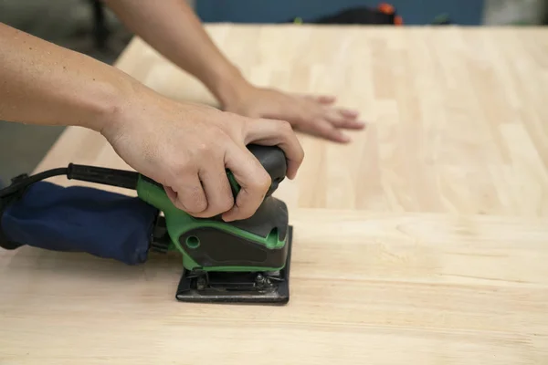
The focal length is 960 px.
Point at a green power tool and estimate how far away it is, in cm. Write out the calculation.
Location: (228, 244)
Edges: (155, 233), (289, 253)
Apparent size = sqrt((289 - 155)**2 + (253 - 233)**2) = 135 px
Actual size ~ 12.5 cm
Distance from the camera = focal length * actual size / apparent size = 960 * 12.5 / 135 = 88.9 cm
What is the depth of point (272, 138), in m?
0.885
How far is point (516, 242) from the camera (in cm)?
96.3
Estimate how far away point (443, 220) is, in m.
0.997
